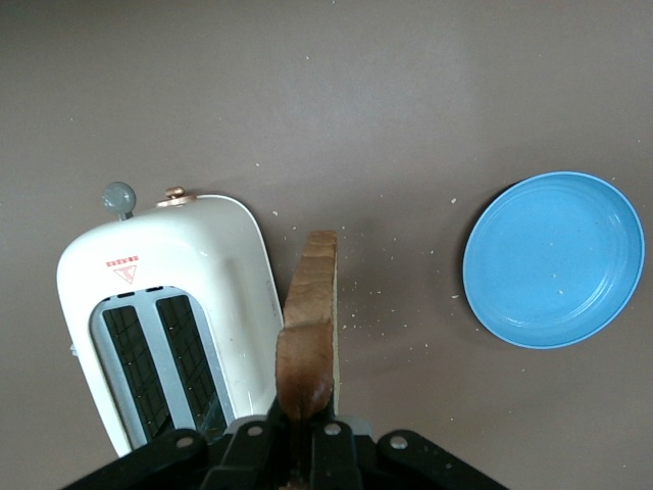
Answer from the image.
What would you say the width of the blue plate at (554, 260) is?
197 millimetres
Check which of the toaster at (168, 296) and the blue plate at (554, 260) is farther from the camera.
the blue plate
